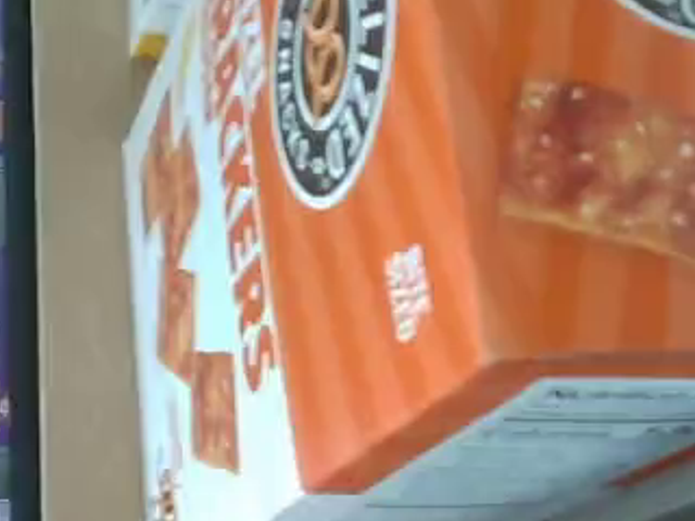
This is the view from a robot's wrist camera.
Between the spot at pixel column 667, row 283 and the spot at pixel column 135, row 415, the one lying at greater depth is the spot at pixel column 135, row 415.
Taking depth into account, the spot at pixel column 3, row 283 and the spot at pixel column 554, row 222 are twenty-eight inches apart.
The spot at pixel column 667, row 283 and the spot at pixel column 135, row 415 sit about nine inches from each other.
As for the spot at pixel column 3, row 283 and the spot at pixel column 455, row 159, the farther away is the spot at pixel column 3, row 283.
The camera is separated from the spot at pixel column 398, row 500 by ten inches.
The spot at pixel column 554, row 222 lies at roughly seven inches from the camera.
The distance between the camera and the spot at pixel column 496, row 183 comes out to seven inches.
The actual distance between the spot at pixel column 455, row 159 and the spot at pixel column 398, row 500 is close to four inches.
